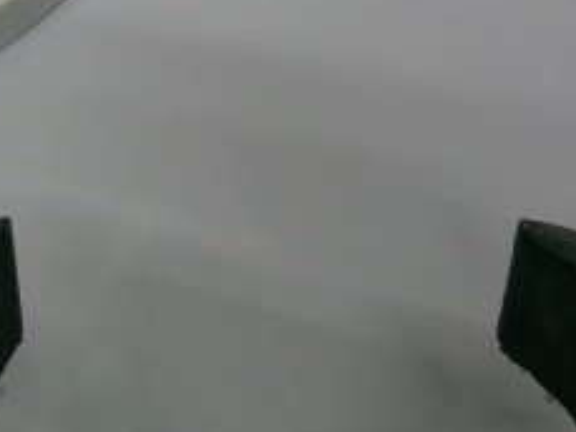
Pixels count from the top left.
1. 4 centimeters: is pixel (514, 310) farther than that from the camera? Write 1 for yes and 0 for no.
1
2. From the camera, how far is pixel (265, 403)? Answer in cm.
The camera is 10.8 centimeters from pixel (265, 403).
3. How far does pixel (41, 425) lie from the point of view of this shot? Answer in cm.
Looks like 10.0 centimeters.
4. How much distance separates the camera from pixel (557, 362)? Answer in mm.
The camera is 84 millimeters from pixel (557, 362).
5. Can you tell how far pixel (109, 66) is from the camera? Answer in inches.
I'd estimate 5.6 inches.
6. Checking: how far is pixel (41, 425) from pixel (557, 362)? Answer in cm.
They're about 8.9 centimeters apart.
